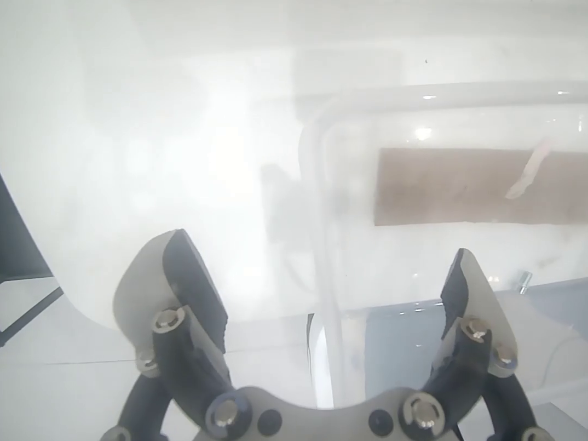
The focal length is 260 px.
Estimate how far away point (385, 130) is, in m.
0.182
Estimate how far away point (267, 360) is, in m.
1.223
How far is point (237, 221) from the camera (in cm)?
20.2
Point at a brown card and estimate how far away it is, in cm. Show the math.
Location: (421, 185)
Endpoints: (500, 150), (500, 222)
Size in pixels = 222 − 150 = 72 px
True size ≈ 5.9 cm
Depth = focal length × true size / size in pixels = 260 × 5.9 / 72 = 21.3 cm
